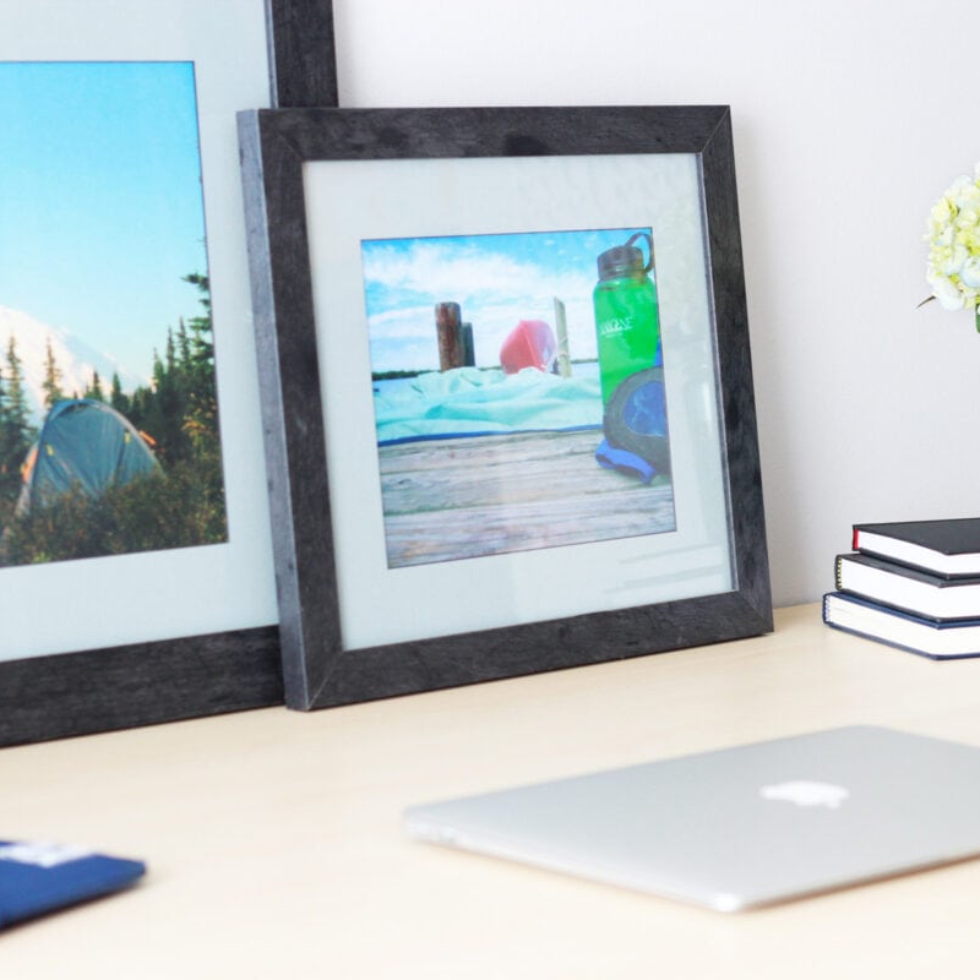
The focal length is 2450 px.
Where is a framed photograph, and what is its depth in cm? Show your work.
Location: (501, 392)
Edge pixels: (479, 110), (523, 670)
Size in pixels = √((523 - 479)² + (670 - 110)²) = 562 px
Actual size ≈ 32.9 cm
Distance from the camera = focal length · actual size / size in pixels = 2450 · 32.9 / 562 = 143.4 cm
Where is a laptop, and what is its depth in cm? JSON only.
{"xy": [787, 815], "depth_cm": 111.9}
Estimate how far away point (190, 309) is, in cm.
136.3
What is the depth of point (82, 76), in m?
1.329
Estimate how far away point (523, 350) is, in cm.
145.0
